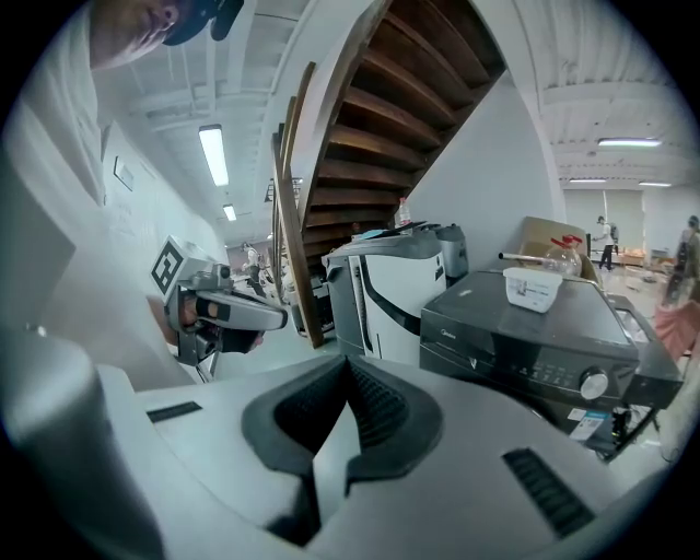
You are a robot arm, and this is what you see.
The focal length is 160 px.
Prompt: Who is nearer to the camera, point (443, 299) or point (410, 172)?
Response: Point (443, 299).

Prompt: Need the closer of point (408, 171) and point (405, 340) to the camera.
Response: Point (405, 340).

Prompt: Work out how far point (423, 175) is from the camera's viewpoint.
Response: 1571 mm.

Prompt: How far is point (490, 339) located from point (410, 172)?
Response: 1915 mm.

